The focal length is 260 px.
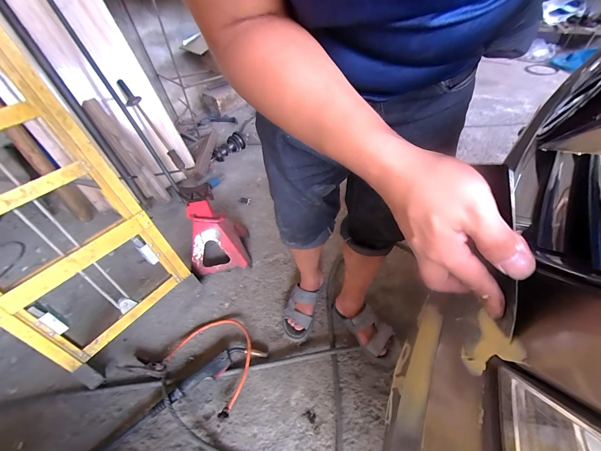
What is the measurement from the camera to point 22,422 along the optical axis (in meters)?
0.779

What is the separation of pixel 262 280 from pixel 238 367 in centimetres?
32.3

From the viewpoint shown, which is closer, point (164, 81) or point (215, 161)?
point (215, 161)

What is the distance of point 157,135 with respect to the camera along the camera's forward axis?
1.444m

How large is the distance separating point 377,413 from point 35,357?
1176 mm

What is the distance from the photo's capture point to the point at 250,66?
23.7 centimetres

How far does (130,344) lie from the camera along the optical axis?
906mm

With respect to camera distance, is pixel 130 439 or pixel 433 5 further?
pixel 130 439

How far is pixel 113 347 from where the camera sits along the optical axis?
0.883 metres

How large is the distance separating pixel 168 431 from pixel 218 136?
1.819 m

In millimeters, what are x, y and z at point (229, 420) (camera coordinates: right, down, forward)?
(-196, 539, 729)

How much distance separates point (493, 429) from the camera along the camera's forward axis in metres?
0.186

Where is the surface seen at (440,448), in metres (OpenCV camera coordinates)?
(0.106, 0.169, 0.200)

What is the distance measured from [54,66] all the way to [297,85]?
4.933ft

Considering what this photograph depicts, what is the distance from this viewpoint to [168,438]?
2.378ft

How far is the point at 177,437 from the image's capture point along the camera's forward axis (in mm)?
725

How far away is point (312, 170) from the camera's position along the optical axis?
48.6 centimetres

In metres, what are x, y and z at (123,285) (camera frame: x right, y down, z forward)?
(-0.704, 0.239, 1.053)

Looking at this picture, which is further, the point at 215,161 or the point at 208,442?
the point at 215,161

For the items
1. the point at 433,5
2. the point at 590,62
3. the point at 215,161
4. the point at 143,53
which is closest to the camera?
the point at 433,5

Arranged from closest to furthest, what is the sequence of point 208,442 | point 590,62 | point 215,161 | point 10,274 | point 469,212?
1. point 469,212
2. point 590,62
3. point 208,442
4. point 10,274
5. point 215,161

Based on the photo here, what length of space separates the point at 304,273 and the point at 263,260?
1.073ft

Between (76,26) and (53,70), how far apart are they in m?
0.248
